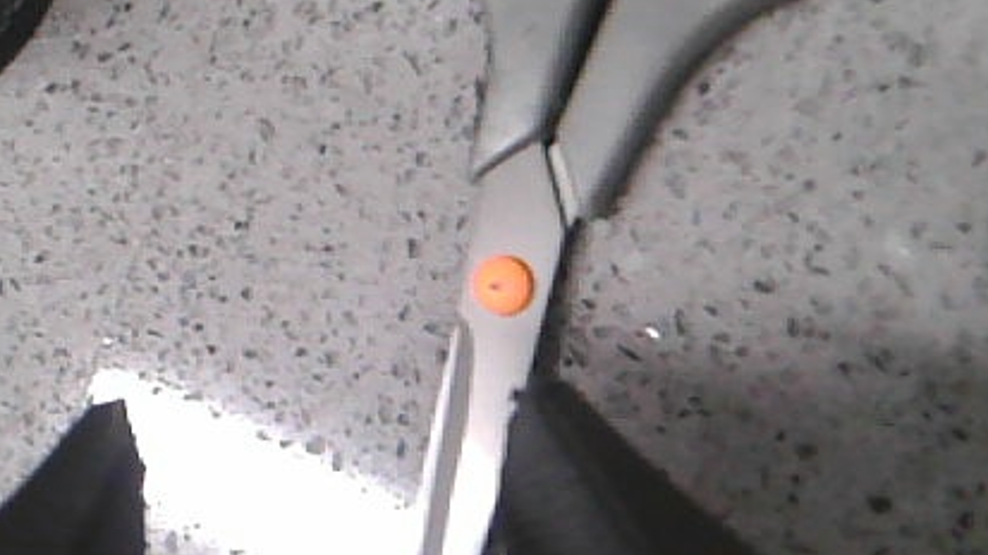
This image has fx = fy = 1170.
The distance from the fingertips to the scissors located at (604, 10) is 10.3 centimeters.
